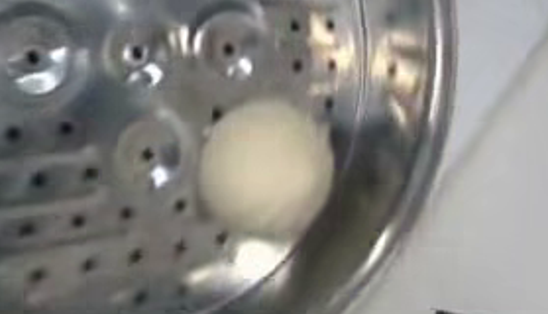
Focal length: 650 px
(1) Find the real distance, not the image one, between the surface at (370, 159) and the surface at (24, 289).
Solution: 196 millimetres.
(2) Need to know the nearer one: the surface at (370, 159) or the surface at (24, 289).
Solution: The surface at (24, 289).
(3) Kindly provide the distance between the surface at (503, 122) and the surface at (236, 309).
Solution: 410 millimetres.
